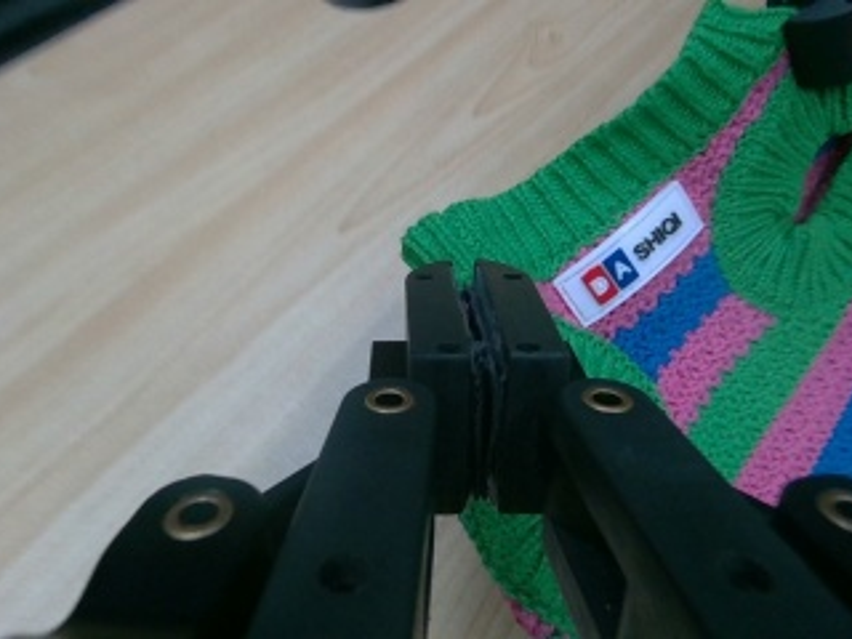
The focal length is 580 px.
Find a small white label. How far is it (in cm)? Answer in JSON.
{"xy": [603, 280], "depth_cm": 13.7}
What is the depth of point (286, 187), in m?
0.21
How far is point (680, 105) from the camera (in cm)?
13.8
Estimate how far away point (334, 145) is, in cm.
21.9
